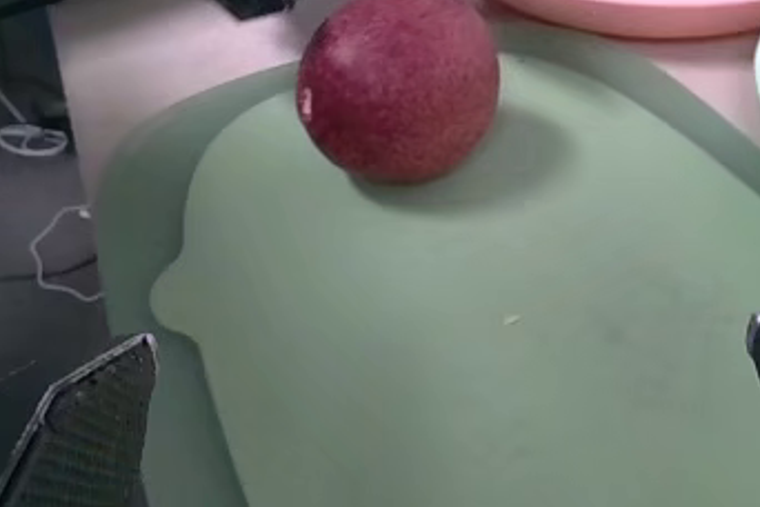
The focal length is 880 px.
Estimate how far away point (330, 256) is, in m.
0.264
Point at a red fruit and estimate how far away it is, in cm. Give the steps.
Pixel: (398, 74)
Opposite edges: (298, 84), (498, 84)
Size in pixels = 498 − 298 = 200 px
Actual size ≈ 6.1 cm
Depth = focal length × actual size ÷ size in pixels = 880 × 6.1 ÷ 200 = 26.8 cm
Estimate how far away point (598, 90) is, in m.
0.312
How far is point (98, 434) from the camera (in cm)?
8.2
